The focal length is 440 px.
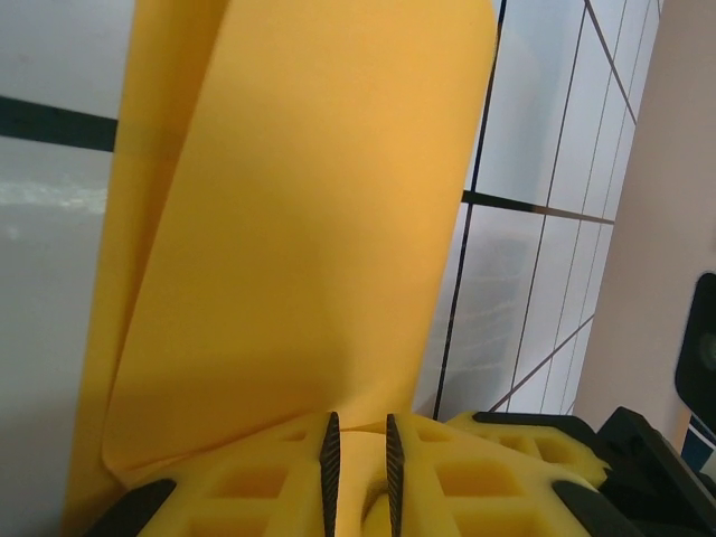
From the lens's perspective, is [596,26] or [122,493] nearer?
[122,493]

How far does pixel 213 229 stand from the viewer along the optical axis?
0.066m

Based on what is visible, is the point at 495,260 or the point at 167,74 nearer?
the point at 167,74

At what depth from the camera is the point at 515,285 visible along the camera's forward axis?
0.677ft

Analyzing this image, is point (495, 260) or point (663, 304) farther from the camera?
point (663, 304)

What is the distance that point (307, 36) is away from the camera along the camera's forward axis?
7.3 centimetres

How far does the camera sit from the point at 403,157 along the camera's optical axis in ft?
0.338

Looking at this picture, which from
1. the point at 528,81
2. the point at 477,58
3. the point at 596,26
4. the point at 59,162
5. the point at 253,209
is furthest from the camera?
the point at 596,26

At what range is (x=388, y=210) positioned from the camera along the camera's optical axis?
10.2 cm

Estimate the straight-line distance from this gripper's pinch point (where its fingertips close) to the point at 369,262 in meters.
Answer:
0.037

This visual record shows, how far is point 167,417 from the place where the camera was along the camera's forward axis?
0.219ft

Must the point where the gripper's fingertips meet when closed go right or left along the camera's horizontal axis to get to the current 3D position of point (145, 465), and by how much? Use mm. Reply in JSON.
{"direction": "left", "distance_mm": 33}

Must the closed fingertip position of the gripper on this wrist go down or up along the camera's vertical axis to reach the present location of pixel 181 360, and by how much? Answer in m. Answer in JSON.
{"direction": "up", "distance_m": 0.021}

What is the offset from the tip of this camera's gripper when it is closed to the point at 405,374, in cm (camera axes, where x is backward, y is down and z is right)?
(-3.2, -0.5, 1.3)

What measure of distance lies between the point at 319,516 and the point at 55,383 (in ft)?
0.139

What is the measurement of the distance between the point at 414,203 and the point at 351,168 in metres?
0.028

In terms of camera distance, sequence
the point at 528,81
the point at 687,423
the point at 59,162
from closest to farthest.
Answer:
the point at 59,162 < the point at 528,81 < the point at 687,423

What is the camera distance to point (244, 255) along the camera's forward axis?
72 millimetres

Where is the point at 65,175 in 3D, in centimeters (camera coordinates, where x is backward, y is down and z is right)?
(-5.0, -1.1, -3.3)

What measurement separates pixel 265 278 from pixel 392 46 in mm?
56

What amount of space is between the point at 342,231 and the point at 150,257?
4.0cm

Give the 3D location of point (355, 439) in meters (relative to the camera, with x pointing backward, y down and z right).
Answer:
(-0.110, 0.042, 0.000)

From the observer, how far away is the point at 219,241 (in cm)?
6.8

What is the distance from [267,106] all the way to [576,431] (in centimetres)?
13.5

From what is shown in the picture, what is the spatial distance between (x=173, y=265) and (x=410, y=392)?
8.8cm

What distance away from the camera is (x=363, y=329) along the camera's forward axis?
10.3cm

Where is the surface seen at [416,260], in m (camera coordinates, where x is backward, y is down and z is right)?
(-0.117, -0.003, 0.016)
